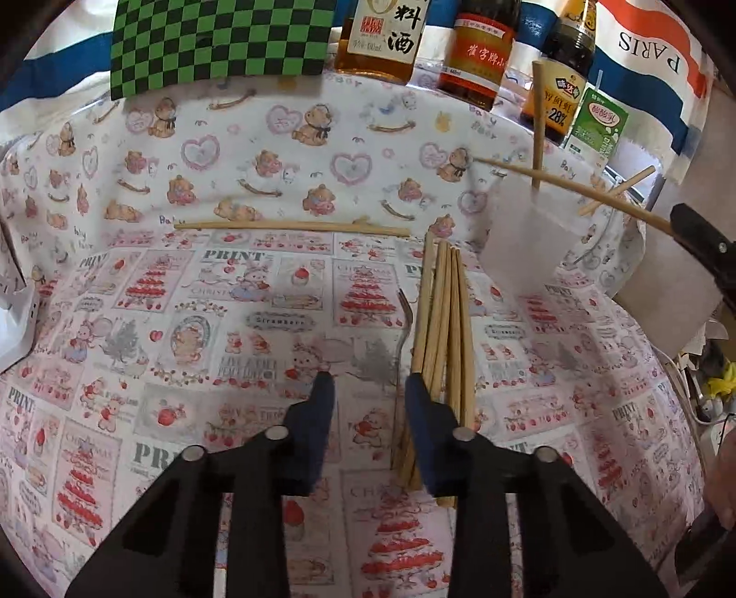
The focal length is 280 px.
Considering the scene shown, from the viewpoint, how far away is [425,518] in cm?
10.8

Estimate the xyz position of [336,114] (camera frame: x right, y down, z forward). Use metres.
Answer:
(-0.023, -0.151, 0.184)

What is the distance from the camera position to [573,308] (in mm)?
263

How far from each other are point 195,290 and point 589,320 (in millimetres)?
394

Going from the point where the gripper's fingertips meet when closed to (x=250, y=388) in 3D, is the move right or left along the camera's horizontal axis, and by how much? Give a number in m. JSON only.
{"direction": "left", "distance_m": 0.063}

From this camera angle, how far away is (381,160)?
0.221m

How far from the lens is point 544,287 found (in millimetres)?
278

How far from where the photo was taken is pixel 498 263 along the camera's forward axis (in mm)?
250

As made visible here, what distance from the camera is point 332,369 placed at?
16.1cm

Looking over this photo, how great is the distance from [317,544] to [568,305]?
0.326 meters

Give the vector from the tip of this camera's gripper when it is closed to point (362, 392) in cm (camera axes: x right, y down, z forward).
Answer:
(-0.2, 1.3, 2.4)

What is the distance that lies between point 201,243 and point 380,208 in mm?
170

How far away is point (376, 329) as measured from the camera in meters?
0.189

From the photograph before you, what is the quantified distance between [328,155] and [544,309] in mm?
252

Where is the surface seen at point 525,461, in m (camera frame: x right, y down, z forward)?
(0.047, 0.046, 0.065)

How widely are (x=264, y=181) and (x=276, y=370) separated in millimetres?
162

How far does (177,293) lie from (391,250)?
188 millimetres

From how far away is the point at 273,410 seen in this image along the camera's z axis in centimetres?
13.6

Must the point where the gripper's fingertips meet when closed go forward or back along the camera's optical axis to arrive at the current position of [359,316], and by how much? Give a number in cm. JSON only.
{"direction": "forward", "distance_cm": 6.4}

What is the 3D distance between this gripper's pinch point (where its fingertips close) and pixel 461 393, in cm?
5.7

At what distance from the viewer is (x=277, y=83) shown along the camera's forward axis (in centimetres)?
15.4

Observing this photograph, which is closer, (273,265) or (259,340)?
(259,340)

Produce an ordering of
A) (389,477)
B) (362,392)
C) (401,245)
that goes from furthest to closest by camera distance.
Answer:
1. (401,245)
2. (362,392)
3. (389,477)

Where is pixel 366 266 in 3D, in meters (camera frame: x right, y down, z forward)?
(0.000, -0.034, 0.235)

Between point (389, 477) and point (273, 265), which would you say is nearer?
point (389, 477)

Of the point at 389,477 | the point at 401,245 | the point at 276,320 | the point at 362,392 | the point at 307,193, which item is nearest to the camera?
the point at 389,477
